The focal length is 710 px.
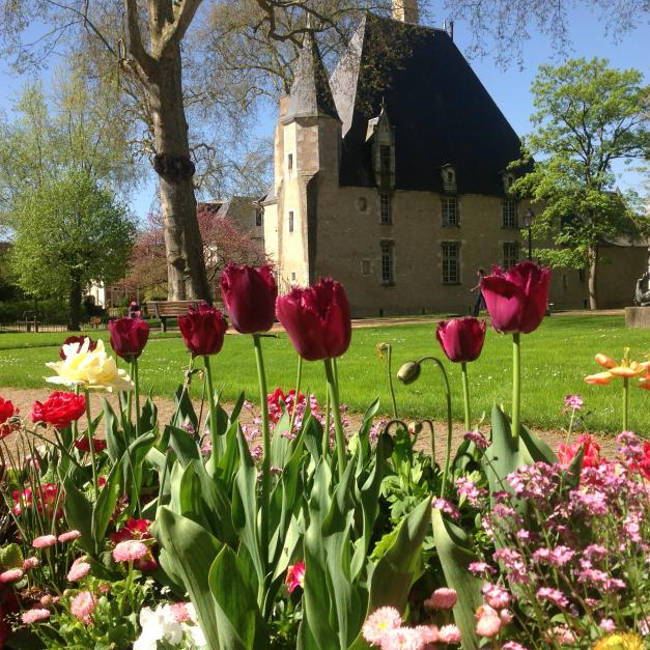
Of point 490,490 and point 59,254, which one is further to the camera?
point 59,254

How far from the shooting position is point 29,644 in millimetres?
1978

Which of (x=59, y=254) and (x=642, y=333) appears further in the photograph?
(x=59, y=254)

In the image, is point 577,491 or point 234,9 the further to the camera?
point 234,9

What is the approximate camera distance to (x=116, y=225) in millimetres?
39057

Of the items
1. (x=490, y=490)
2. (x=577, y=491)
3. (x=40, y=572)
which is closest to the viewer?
(x=577, y=491)

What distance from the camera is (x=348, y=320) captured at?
173cm

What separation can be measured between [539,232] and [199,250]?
27.3 metres

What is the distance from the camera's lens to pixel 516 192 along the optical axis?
1803 inches

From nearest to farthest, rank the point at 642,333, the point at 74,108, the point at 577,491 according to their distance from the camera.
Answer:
the point at 577,491, the point at 642,333, the point at 74,108

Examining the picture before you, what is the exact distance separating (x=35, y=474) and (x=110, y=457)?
399 mm

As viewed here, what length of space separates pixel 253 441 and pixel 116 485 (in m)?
1.45

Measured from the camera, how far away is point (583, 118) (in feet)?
123

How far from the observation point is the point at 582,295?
4878 centimetres

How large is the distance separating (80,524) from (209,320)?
745 millimetres

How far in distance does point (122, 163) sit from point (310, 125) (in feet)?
35.7

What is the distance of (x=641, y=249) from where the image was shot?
49880 millimetres

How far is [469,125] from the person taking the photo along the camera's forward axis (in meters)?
46.0

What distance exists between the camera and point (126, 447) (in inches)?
107

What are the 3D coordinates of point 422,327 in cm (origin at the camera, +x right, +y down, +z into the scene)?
(314, 7, 2304)

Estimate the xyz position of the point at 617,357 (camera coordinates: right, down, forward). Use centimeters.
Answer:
(449, 49, 1098)

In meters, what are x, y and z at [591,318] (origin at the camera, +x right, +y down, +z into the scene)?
(9.30, -0.22, 24.96)

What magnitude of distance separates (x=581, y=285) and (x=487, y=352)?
126ft
